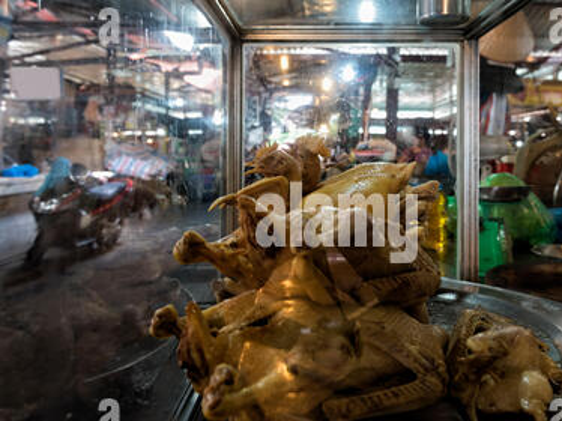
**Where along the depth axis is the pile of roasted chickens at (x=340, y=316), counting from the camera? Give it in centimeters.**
Somewhere near 52.6 centimeters.

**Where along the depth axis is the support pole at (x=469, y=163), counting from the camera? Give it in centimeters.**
Somewhere near 96.9 centimeters.

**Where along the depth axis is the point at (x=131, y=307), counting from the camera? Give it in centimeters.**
Somewhere near 69.5 centimeters.

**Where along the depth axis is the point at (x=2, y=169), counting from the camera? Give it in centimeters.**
Somewhere near 45.7 centimeters.

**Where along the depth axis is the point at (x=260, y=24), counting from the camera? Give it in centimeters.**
Somewhere near 91.5 centimeters.

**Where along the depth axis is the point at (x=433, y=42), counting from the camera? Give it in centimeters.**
Somewhere near 94.8 centimeters.

